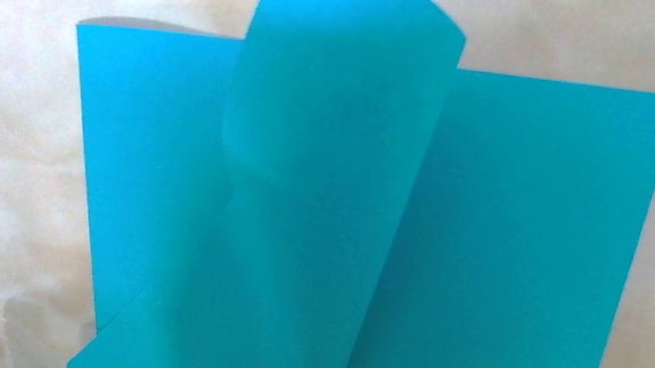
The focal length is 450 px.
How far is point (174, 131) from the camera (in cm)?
7.3
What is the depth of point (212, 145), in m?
0.073
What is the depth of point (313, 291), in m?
0.079
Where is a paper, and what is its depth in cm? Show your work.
Location: (269, 251)
Edge pixels: (90, 221), (636, 237)
Apparent span = √((636 − 90)² + (237 − 221)²) = 546 px
True span ≈ 9.3 cm
Depth = focal length × true span ÷ apparent span = 450 × 9.3 ÷ 546 = 7.7 cm
